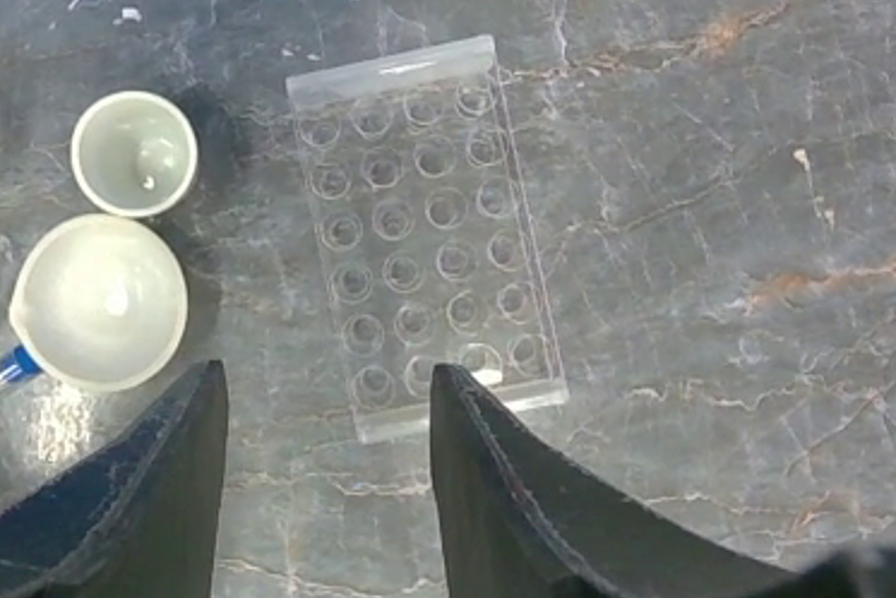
If this image were displayed normally, would the small white bowl-shaped dish @ (99, 299) show up on the right or left half? Answer in JSON. Answer: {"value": "left"}
Measuring x from the photo's centre, increasing to the left, is the small white bowl-shaped dish @ (99, 299)'s horizontal error negative or positive? Answer in JSON. Answer: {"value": "positive"}
